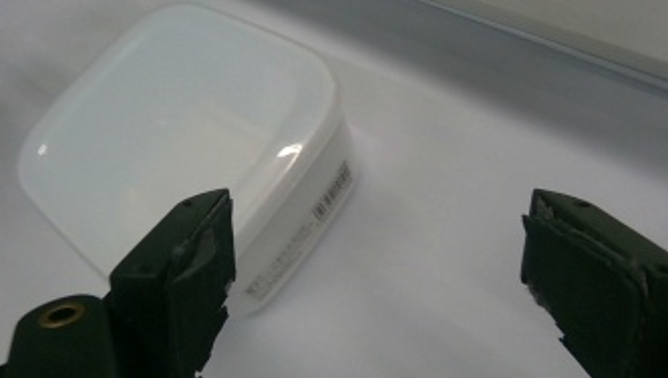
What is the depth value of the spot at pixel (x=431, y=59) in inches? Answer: roughly 9.3 inches
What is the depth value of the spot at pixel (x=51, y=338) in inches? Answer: roughly 2.4 inches
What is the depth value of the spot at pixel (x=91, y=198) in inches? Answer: roughly 6.6 inches
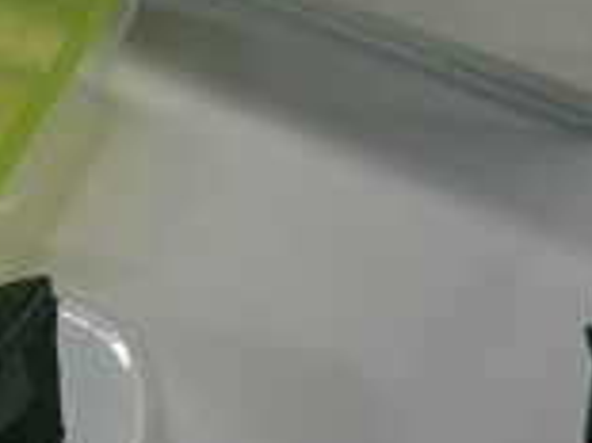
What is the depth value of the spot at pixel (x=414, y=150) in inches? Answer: roughly 10.5 inches
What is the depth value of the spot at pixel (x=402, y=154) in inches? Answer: roughly 10.4 inches
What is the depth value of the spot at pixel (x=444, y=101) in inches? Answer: roughly 10.9 inches
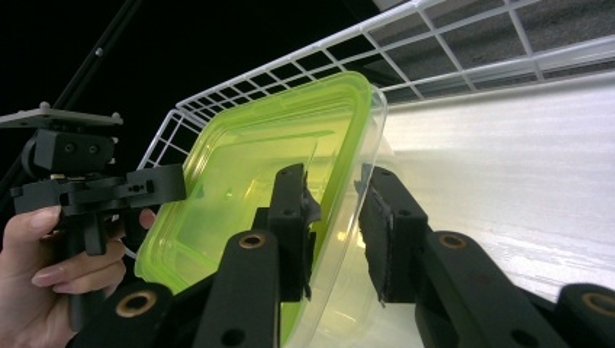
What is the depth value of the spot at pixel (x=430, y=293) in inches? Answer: roughly 2.6 inches
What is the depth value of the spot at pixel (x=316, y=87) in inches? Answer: roughly 4.8 inches
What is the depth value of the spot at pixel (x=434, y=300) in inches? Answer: roughly 2.6 inches
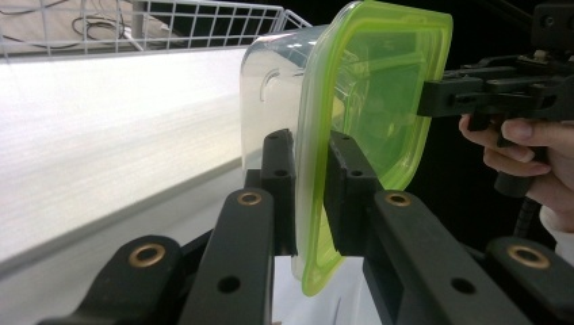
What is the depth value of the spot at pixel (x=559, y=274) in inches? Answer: roughly 2.2 inches
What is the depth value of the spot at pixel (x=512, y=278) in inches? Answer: roughly 2.3 inches
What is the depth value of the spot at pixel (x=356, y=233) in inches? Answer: roughly 3.5 inches
